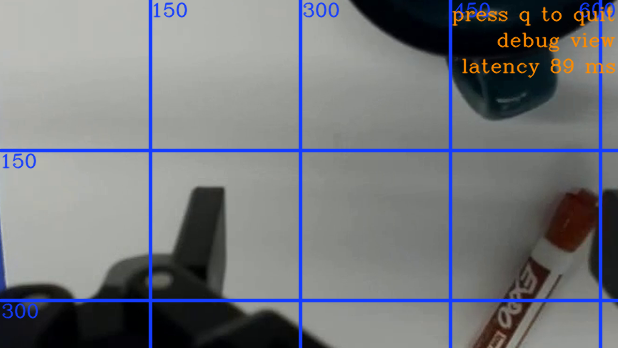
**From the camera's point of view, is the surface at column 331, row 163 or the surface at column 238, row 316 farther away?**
The surface at column 331, row 163

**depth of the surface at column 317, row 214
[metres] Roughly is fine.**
Roughly 0.33 m

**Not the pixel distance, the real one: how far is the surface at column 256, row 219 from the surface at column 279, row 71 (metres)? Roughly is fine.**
Roughly 0.07 m

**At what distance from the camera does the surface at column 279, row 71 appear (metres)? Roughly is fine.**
Roughly 0.30 m

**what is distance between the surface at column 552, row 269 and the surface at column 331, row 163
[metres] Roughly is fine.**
Roughly 0.11 m

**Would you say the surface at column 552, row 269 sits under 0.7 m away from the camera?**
Yes

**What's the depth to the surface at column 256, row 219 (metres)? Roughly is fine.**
Roughly 0.33 m

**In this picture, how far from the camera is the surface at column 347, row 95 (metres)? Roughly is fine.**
Roughly 0.31 m

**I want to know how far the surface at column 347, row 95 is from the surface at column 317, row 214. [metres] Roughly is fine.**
Roughly 0.06 m

